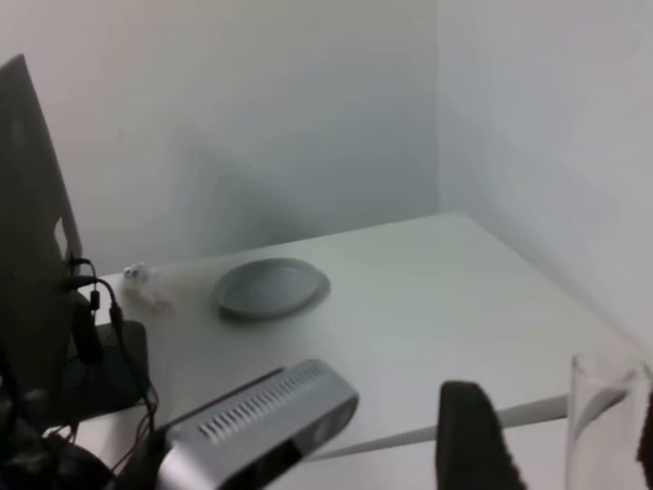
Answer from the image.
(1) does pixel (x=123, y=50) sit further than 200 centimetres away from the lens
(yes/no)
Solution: no
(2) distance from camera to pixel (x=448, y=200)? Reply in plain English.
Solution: Pixel (x=448, y=200) is at a depth of 126.1 centimetres.
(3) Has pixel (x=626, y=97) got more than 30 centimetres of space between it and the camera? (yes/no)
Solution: yes
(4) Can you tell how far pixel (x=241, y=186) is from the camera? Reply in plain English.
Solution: The camera is separated from pixel (x=241, y=186) by 121.5 centimetres.
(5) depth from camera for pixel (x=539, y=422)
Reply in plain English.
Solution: The camera's distance to pixel (x=539, y=422) comes out to 67.3 centimetres.
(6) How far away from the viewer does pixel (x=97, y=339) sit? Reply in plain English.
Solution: Pixel (x=97, y=339) has a depth from the camera of 82.9 centimetres.
